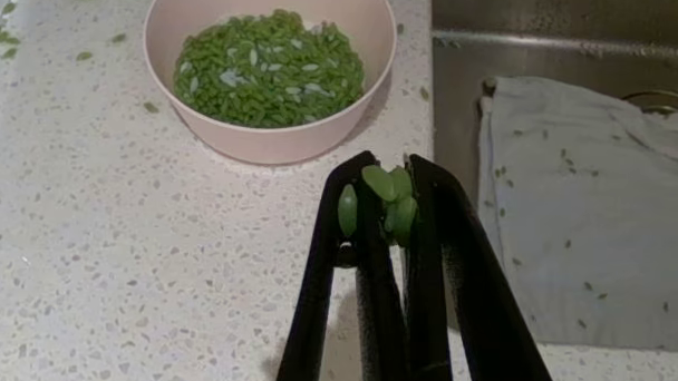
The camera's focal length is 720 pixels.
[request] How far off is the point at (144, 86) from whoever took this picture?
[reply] Approx. 0.368 m
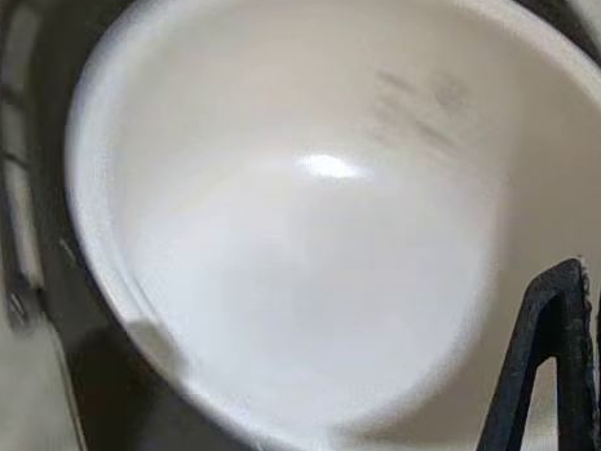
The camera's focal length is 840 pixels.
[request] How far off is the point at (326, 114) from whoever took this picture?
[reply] Approx. 0.471 m
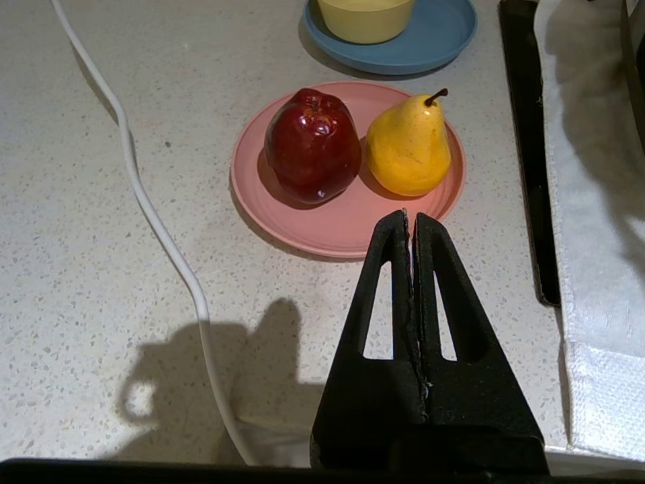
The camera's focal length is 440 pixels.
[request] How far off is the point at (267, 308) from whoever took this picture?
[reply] Approx. 0.332 m
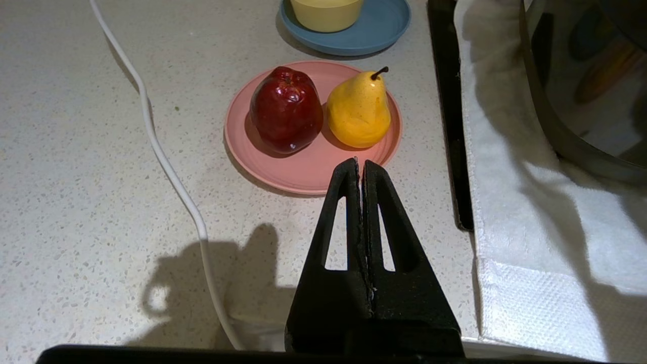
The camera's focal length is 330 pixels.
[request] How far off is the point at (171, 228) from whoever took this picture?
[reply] Approx. 0.325 m
